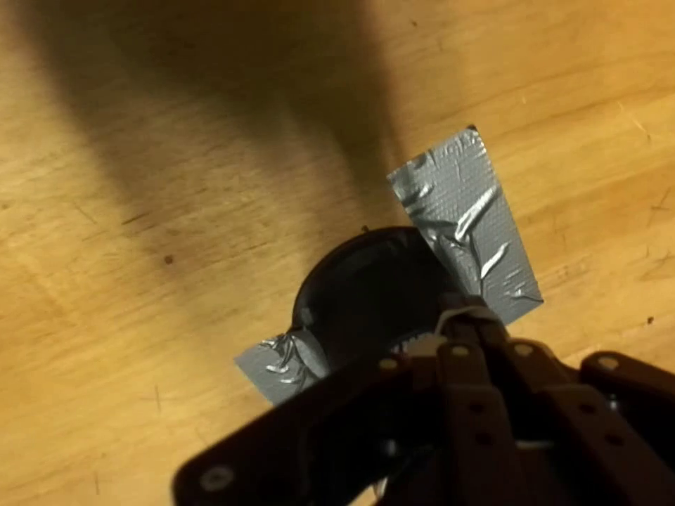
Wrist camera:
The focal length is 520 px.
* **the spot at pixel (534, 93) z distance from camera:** 0.236 m
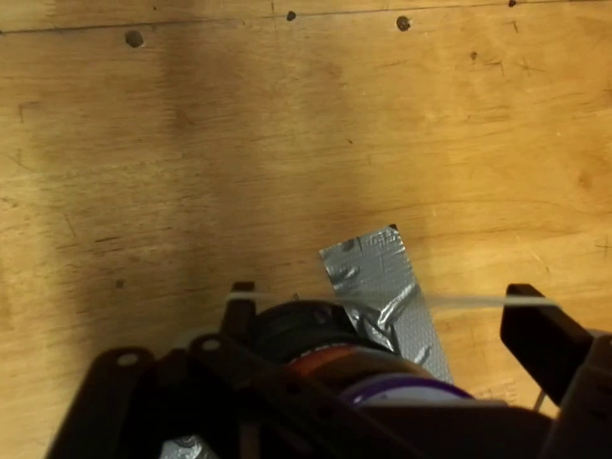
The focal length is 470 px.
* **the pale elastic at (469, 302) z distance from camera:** 0.276 m
